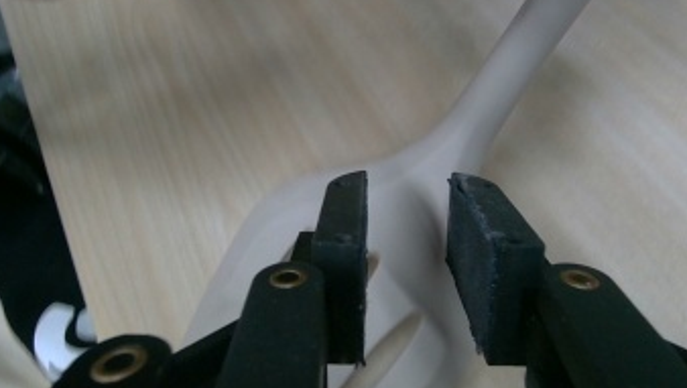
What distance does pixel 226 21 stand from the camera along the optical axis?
193 mm

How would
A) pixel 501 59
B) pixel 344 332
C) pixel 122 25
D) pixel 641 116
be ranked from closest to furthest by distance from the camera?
pixel 344 332 → pixel 501 59 → pixel 641 116 → pixel 122 25

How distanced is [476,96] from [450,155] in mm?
18

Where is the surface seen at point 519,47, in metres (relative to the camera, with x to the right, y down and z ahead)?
(0.040, -0.033, 0.097)

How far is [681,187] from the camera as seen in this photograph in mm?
125

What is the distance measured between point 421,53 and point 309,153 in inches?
2.19

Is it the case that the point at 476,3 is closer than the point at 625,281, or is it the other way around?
the point at 625,281

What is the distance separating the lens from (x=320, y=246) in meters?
0.074

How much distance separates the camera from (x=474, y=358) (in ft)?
0.426

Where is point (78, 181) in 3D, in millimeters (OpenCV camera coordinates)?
(-112, -5, 194)

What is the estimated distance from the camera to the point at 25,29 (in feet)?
0.756

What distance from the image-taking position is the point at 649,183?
128mm

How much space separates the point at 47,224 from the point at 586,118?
232 mm

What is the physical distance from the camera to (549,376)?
0.212 feet

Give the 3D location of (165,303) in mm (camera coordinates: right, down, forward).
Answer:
(-65, 40, 167)

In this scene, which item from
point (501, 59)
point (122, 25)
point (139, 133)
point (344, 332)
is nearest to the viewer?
point (344, 332)

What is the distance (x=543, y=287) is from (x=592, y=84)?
0.332 ft

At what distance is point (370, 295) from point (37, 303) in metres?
0.161

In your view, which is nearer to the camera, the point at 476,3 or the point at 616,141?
the point at 616,141

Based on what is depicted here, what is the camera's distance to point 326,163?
0.161 meters

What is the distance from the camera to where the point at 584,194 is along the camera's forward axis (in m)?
0.132

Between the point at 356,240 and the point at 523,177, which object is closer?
the point at 356,240
